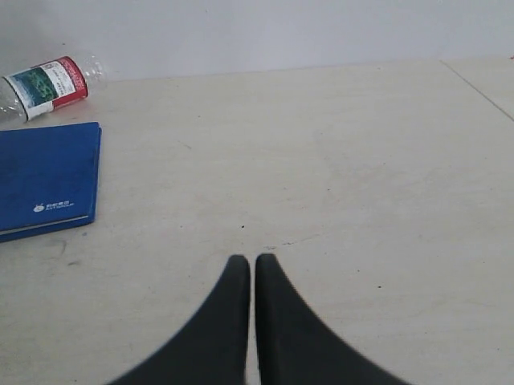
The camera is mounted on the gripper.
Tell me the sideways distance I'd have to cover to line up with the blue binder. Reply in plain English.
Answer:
Looks like 22.1 centimeters left.
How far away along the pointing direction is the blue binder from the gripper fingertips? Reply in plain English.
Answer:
Approx. 31.4 centimeters.
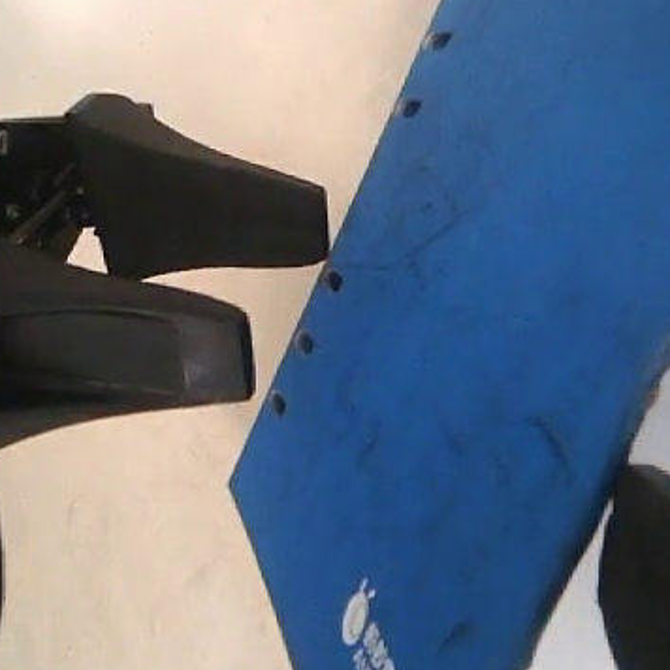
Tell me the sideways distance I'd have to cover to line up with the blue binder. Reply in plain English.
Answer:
Looks like 5.0 centimeters right.
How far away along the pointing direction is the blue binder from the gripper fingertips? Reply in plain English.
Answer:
Approx. 3.6 centimeters.
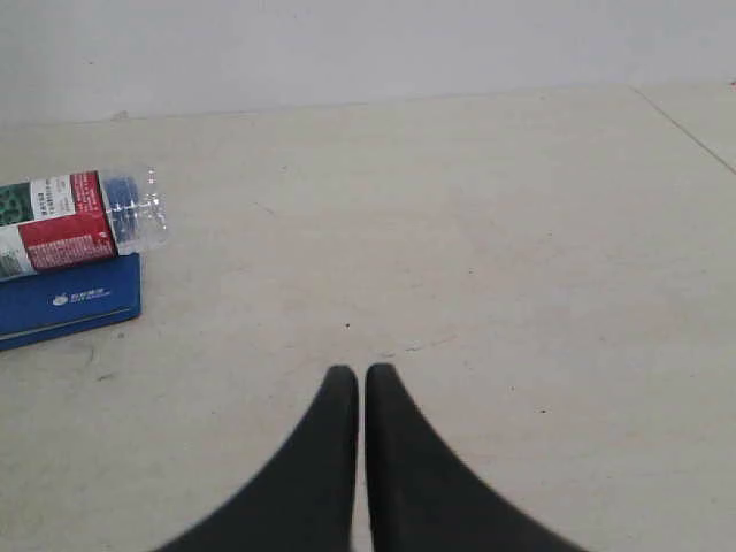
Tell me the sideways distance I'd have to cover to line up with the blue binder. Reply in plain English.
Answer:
Looks like 20.4 centimeters left.
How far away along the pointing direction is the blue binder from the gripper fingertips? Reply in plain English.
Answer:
Approx. 24.0 centimeters.
